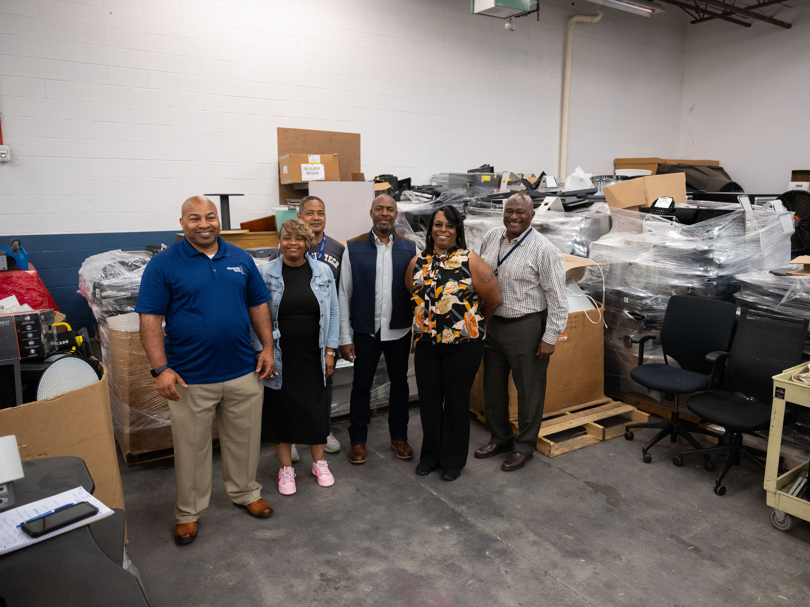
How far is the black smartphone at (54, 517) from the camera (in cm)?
119.3
